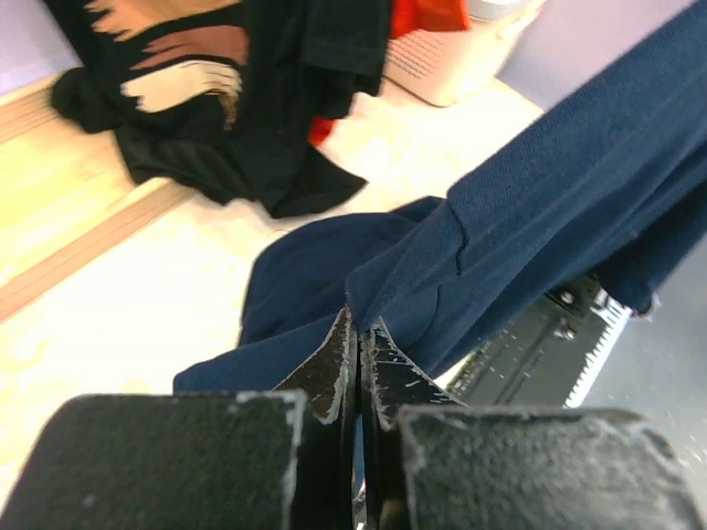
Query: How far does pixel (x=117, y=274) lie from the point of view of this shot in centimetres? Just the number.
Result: 50.2
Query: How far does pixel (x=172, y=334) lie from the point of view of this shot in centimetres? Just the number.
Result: 48.1
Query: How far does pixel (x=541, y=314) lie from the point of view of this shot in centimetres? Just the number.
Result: 57.2
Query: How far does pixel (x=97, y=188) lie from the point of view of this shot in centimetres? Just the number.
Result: 54.8
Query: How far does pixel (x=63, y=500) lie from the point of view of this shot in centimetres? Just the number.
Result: 2.9
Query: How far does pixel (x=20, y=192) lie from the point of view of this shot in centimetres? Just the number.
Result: 52.6
